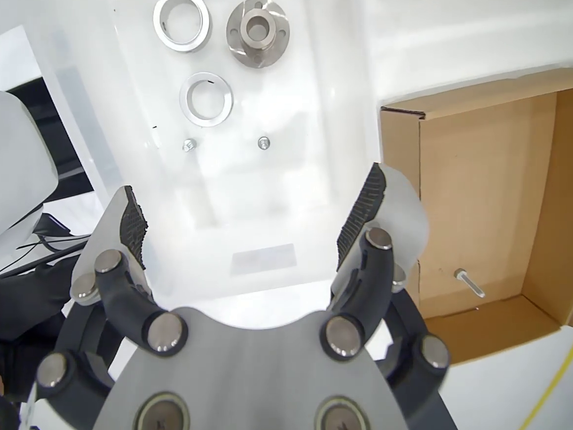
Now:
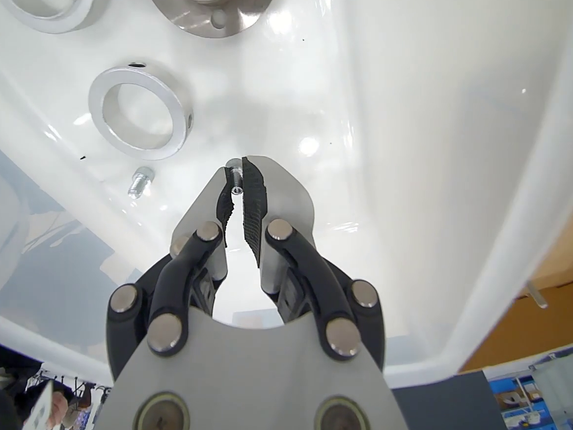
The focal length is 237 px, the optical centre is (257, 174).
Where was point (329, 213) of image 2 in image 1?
[306, 191]
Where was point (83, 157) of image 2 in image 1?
[154, 126]
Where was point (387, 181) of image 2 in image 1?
[342, 166]
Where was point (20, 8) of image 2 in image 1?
[164, 36]
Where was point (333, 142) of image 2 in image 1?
[308, 134]
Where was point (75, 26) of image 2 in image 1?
[189, 50]
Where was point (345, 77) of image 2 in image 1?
[315, 96]
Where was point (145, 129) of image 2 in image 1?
[200, 113]
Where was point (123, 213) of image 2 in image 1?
[161, 177]
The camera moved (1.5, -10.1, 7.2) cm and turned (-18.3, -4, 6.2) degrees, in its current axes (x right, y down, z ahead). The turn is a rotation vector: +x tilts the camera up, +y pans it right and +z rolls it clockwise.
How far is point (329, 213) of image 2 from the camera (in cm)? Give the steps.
Same point in image 1: (306, 191)
Lens distortion: small
With the camera's turn undone = (306, 191) rotated by (18.3, 4, -6.2) degrees = (323, 107)
Disparity in y = 107 - 213 = -106 px
Pixels from centre = 107 - 174 = -67 px
Depth = (focal length × move down - pixels from centre × move ahead) / disparity = (237 × (-10.1) - (-67) × 7.2) / (-106) = (-2393.7 - (-482.4)) / (-106) = -1911.3 / (-106) = 18.0 cm
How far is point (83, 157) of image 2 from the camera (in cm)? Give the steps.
Same point in image 1: (154, 126)
Lens distortion: small
With the camera's turn undone = (154, 126) rotated by (18.3, 4, -6.2) degrees = (153, 54)
Disparity in y = 54 - 157 = -103 px
Pixels from centre = 54 - 174 = -120 px
Depth = (focal length × move down - pixels from centre × move ahead) / disparity = (237 × (-10.1) - (-120) × 7.2) / (-103) = (-2393.7 - (-864)) / (-103) = -1529.7 / (-103) = 14.9 cm
